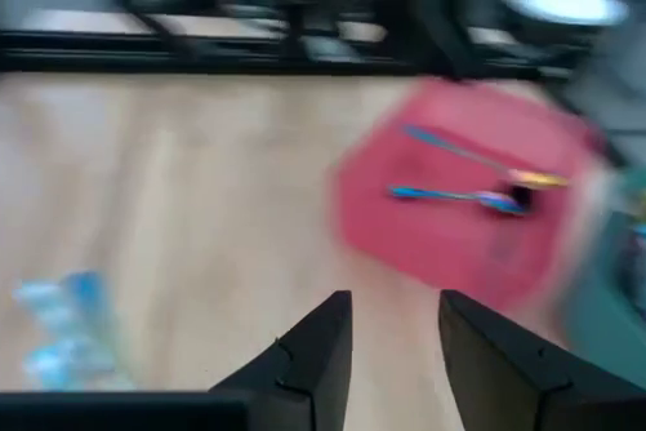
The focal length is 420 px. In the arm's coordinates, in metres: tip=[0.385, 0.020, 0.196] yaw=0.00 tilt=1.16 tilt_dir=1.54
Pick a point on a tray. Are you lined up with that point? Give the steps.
Tray: at (417, 245)
Where the gripper would land if lowered vertically: below the image
Error right in the image ≈ 0.048 m
Error up in the image ≈ 0.164 m
Image right, in the arm's axes = (cos(yaw), sin(yaw)) = (cos(0.00), sin(0.00)) = (1.000, 0.000)
Image up, in the arm's axes = (-sin(yaw), cos(yaw)) = (0.000, 1.000)
Move = error right × image right + error up × image up = 0.048 × (1.000, 0.000) + 0.164 × (0.000, 1.000) = (0.048, 0.164) m
New position = tip + move = (0.385, 0.020) + (0.048, 0.164) = (0.433, 0.184) m
Distance to move = √(0.048² + 0.164²) = 0.171 m
Lined up (within 0.02 m)? 0.171 ≥ 0.02, so no
